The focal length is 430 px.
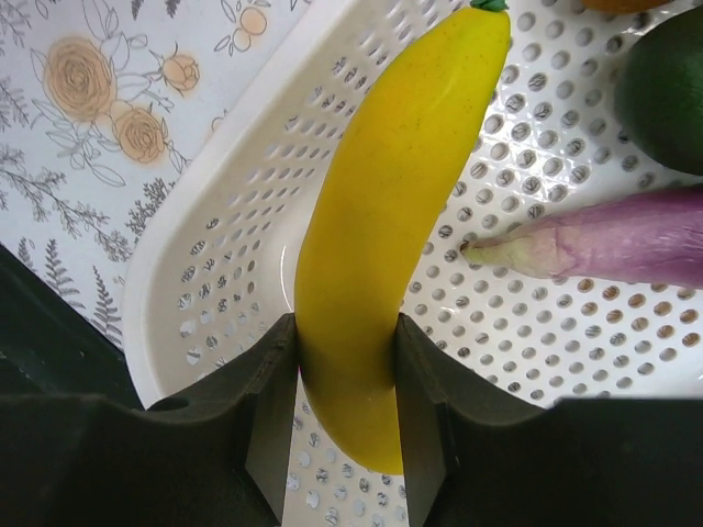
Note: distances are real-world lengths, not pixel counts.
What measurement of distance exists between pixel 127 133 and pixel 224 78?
0.06m

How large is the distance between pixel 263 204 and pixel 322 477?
4.96 inches

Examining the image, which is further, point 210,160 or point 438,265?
point 438,265

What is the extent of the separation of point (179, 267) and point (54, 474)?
130 millimetres

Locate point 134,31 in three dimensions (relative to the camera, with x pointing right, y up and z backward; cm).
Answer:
(-10.6, 11.5, -20.8)

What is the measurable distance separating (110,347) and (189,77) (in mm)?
168

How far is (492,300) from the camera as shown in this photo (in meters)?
0.21

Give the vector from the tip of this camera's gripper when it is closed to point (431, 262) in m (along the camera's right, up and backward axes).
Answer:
(0.040, 0.022, -0.062)

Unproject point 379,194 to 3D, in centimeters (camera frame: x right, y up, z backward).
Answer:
(0.7, 1.8, -10.6)

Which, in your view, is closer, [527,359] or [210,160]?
[210,160]

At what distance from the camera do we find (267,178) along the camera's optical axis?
0.538ft

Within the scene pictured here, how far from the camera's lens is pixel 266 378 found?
0.292 feet

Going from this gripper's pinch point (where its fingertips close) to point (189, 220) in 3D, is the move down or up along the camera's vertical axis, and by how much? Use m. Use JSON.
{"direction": "up", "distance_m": 0.035}

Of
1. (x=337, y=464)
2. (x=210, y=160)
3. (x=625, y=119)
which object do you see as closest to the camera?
(x=210, y=160)

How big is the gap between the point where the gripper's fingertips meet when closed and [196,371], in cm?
7.0

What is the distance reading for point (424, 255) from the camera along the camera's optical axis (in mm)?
211

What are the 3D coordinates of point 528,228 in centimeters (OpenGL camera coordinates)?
(7.5, 1.7, -18.2)

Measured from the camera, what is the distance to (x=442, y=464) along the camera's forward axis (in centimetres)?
6.8

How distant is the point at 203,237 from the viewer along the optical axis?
15.7cm

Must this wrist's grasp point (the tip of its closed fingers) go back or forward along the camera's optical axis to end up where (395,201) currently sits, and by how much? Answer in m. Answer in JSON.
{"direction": "back", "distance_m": 0.042}

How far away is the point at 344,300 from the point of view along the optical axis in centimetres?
12.0

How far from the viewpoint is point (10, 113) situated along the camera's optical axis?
0.23 metres

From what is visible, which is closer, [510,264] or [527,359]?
[510,264]

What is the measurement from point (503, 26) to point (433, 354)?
0.255 feet

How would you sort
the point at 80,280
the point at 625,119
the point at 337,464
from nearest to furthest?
1. the point at 625,119
2. the point at 337,464
3. the point at 80,280

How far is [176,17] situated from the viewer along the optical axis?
203 millimetres
